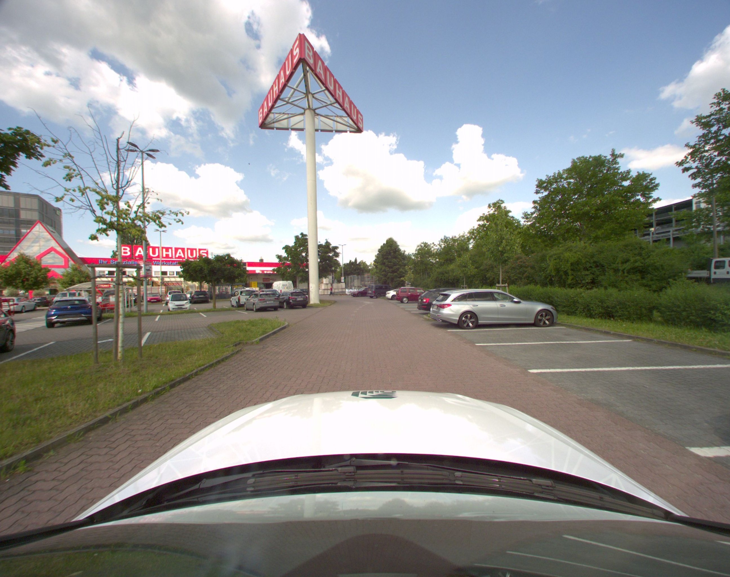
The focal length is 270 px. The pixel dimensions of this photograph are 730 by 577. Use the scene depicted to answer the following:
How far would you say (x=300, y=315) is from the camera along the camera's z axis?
16.1m

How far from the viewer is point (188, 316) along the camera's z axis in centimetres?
1894

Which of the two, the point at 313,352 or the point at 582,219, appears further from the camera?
the point at 582,219

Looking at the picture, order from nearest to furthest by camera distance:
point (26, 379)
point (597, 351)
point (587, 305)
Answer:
point (26, 379) → point (597, 351) → point (587, 305)

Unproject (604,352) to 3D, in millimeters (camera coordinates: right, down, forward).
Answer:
(5339, 1472, 6230)

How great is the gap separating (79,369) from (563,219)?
3160 centimetres

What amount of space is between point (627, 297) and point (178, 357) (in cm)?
1360

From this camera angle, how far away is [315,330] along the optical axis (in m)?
10.2

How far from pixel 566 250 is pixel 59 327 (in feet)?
95.6

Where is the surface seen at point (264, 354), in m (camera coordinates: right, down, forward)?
(-2.51, 1.59, 6.49)

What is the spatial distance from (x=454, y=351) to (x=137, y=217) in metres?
7.46

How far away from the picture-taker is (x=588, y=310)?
1104 cm

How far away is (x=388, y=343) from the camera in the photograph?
7.52 meters

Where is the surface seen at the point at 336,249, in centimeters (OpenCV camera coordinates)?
(-350, -390, 2891)

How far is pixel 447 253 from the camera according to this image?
5716 cm

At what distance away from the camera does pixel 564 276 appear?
16.0m

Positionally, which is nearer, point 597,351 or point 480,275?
point 597,351

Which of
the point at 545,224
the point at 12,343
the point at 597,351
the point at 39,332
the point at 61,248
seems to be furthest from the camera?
the point at 61,248

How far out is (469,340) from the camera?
791cm

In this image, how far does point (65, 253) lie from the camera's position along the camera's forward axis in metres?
50.7

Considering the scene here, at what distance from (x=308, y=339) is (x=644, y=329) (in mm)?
10069

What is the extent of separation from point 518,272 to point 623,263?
8329 millimetres

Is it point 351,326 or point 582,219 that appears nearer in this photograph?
point 351,326
